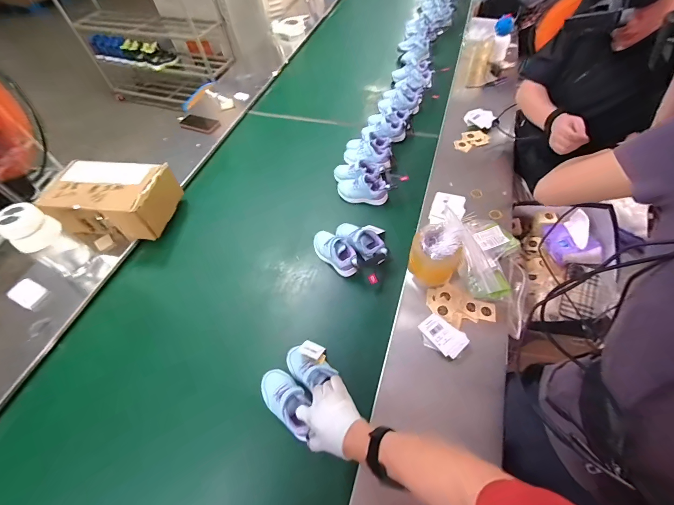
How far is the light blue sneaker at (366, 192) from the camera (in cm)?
95.1
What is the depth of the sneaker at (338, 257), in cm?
82.7
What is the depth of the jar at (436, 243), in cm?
72.9
